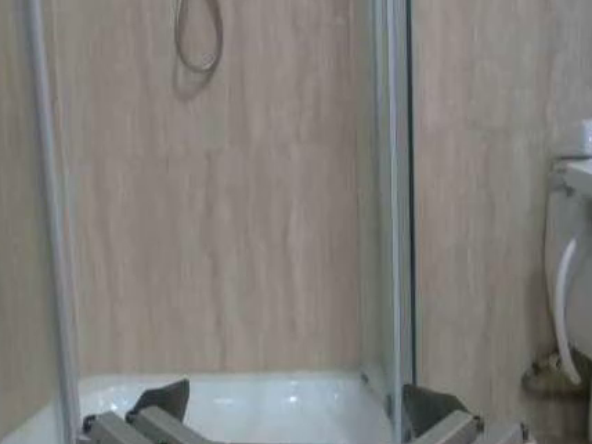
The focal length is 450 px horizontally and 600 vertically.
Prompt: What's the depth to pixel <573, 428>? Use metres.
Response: approximately 1.101 m

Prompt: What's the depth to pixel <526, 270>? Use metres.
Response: approximately 1.106 m

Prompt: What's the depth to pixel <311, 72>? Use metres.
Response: approximately 1.111 m

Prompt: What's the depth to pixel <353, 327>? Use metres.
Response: approximately 1.110 m

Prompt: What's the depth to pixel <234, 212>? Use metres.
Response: approximately 1.116 m

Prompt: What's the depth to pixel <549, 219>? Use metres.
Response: approximately 1.048 m

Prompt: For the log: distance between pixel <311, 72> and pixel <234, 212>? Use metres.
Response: approximately 0.317 m

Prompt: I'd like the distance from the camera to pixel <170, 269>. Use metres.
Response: approximately 1.121 m

